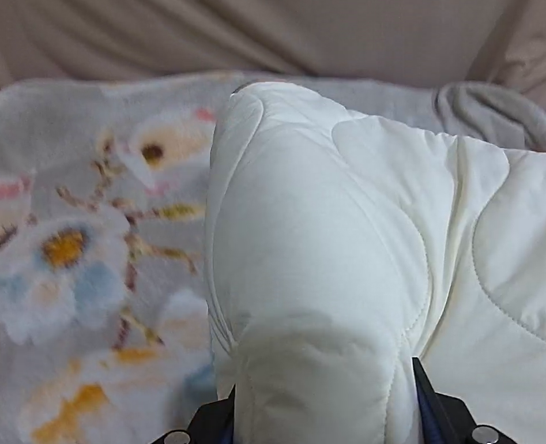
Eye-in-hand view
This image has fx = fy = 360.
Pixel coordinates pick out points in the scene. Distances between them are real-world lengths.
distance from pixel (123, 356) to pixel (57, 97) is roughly 0.490m
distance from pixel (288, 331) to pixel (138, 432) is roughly 0.264m
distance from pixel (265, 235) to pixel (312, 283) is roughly 0.027m
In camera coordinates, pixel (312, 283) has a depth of 0.105m.
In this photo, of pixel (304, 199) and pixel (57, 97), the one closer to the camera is pixel (304, 199).
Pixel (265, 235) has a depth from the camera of 0.122m.
